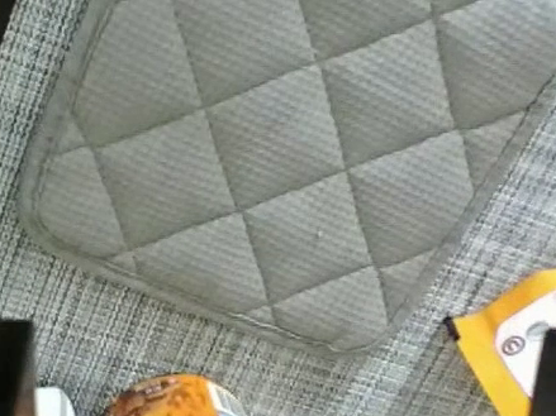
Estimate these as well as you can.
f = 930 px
What is the depth value of the point near (172, 415)? (Unit: cm)
43.4cm
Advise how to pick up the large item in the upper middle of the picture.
Pinch it by an edge or corner and lift, since it looks soft and lies flat.
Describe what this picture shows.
A grey quilted pad like a potholder lies on a grey woven surface, with a yellow-orange item at the right, an orange printed can-like object and a small white object at the bottom, and dark gripper tips at the edges.
Need to know if the spot at pixel (381, 355) is further from the camera than the quilted potholder near (300, 73). (Y/N)
Y
does the camera sit more than 69cm from the spot at pixel (540, 154)
(Y/N)
N
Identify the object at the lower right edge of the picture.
It is a yellow-orange item with a white area, possibly a packet, only partly in view.
